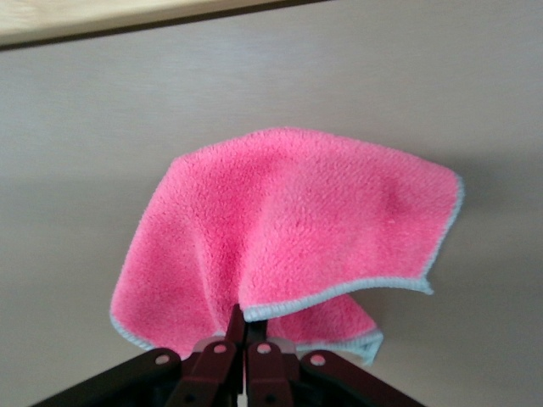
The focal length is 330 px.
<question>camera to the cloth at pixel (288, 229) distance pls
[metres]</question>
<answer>0.146 metres.</answer>
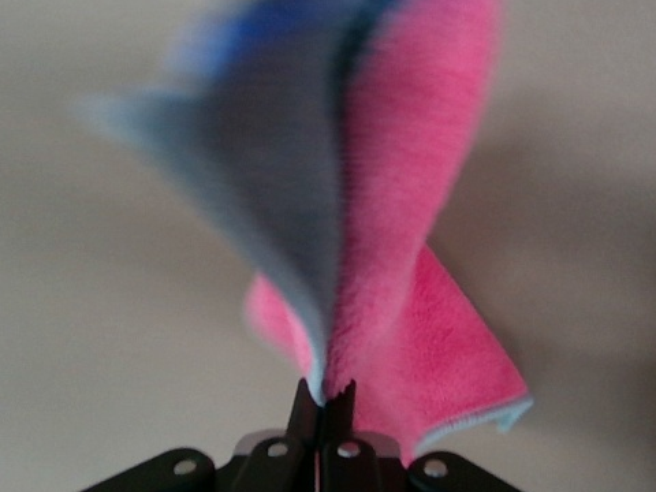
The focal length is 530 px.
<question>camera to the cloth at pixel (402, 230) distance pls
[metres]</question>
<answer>0.164 metres.</answer>
